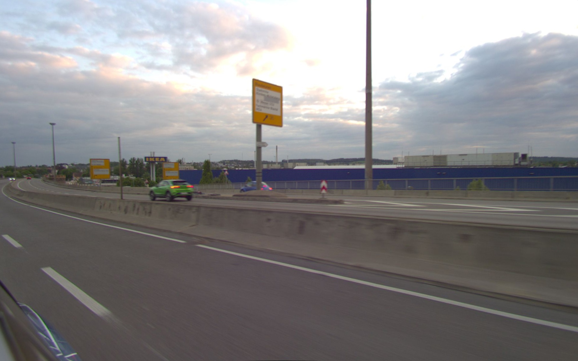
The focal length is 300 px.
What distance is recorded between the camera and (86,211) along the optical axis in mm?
16675

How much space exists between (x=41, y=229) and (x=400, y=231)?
528 inches

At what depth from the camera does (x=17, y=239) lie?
9.51 m

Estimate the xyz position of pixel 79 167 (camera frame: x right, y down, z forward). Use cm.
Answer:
(-3509, -203, 5151)

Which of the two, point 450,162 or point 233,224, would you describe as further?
point 450,162

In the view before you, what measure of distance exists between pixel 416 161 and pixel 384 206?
54.9m

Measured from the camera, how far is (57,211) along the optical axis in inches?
754

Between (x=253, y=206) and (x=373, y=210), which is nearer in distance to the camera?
(x=373, y=210)

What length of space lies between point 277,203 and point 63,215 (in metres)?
12.4

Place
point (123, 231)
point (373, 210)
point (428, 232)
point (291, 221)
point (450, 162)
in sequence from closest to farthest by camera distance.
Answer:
point (428, 232), point (291, 221), point (123, 231), point (373, 210), point (450, 162)

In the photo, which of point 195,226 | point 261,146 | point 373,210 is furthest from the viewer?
point 261,146

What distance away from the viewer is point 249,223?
25.5 feet

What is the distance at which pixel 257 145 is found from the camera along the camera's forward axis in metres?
21.2

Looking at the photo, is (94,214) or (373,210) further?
(94,214)

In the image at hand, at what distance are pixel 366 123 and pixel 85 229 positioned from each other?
26.4m

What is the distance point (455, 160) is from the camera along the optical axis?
61379mm

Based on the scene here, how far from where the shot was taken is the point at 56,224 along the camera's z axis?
1332cm

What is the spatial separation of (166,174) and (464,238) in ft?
205

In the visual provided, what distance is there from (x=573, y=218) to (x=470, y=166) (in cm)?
5703

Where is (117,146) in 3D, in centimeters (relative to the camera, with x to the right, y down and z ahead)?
(-771, -149, 1390)

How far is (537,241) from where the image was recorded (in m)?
4.07

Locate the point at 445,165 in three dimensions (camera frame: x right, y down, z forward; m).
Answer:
(33.49, -2.78, 62.33)

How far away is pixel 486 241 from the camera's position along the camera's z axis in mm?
4478
